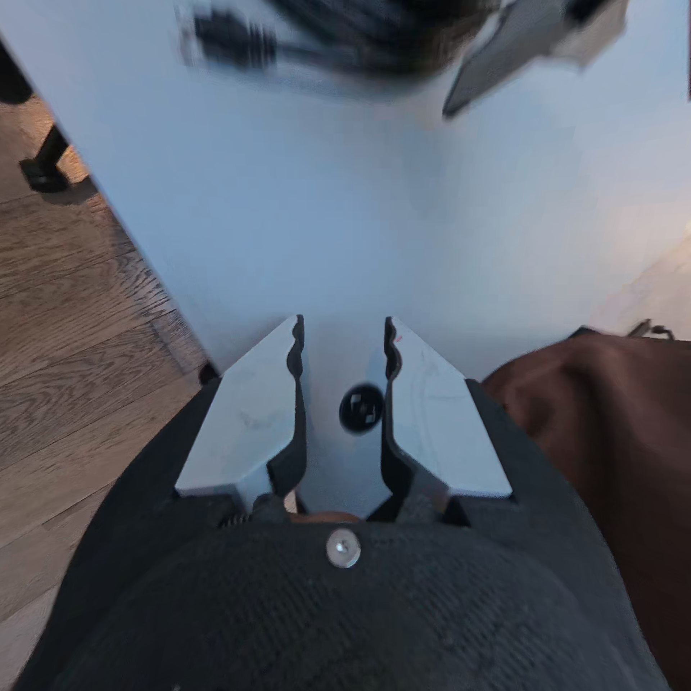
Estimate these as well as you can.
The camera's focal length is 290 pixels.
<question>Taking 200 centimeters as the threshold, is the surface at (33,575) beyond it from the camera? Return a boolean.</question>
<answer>false</answer>
